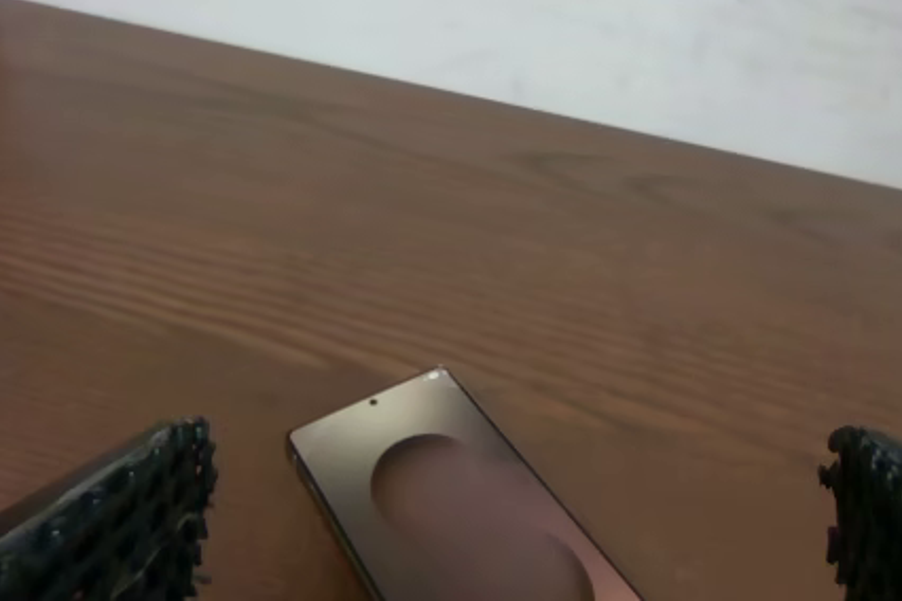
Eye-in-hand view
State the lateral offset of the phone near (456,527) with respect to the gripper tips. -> 3.0 cm left to line up with the phone near (456,527).
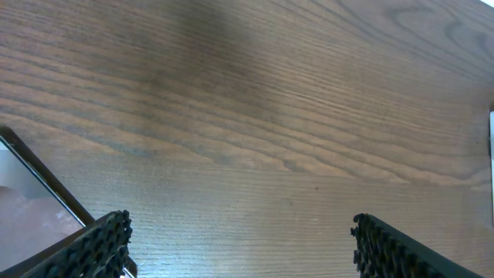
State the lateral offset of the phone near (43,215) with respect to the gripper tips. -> 15.9 cm left to line up with the phone near (43,215).
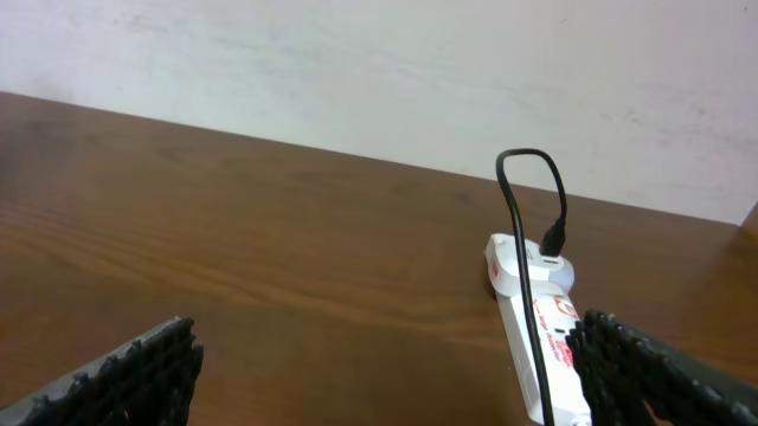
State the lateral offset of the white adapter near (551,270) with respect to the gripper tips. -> 15.0 cm right to line up with the white adapter near (551,270).
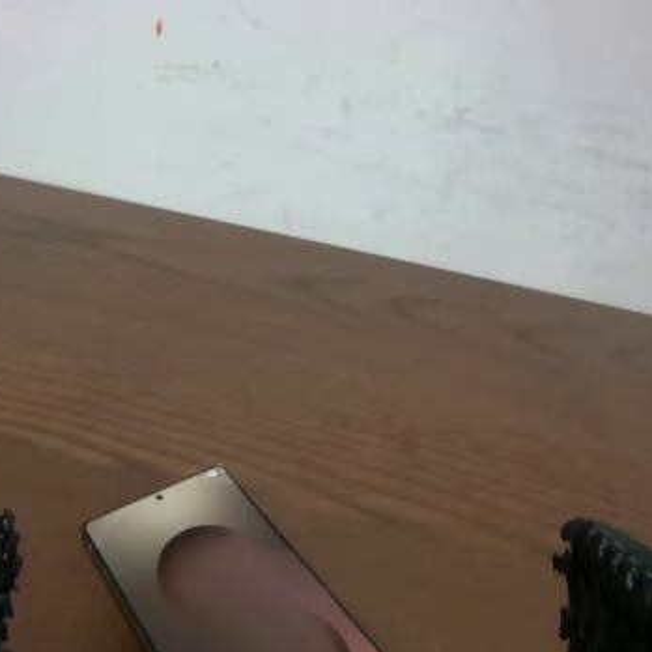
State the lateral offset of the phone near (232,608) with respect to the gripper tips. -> 3.0 cm left to line up with the phone near (232,608).
